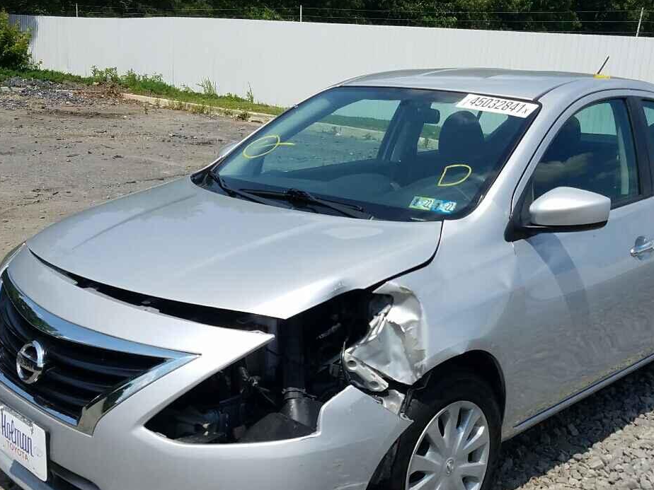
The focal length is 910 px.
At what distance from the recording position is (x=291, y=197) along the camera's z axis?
393 cm

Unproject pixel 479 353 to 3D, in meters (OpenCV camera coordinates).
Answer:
(0.58, 0.41, 3.41)

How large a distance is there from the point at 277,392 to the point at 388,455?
437 millimetres

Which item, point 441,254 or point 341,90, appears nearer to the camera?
point 441,254

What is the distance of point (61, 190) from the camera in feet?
33.7

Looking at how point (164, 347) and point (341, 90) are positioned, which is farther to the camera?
point (341, 90)

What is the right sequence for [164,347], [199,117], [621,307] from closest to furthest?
[164,347] → [621,307] → [199,117]

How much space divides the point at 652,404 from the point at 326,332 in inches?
103

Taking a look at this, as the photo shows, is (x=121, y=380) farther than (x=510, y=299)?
No

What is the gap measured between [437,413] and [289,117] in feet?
6.99

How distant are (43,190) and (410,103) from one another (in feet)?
22.3

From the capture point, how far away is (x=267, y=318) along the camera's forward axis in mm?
2967

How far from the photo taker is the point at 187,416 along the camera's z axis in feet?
9.49

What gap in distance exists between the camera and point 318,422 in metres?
2.88

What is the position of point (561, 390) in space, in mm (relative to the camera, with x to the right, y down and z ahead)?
(1036, 644, 3936)

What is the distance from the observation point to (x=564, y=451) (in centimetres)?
434

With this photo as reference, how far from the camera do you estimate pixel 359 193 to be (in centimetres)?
389

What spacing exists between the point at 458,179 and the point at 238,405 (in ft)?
4.69

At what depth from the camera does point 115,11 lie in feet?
131

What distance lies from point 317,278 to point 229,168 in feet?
5.16

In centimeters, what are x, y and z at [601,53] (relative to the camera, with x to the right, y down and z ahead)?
(554, -387, 1817)

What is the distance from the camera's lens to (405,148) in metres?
4.26

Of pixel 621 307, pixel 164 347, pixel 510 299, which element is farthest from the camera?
pixel 621 307
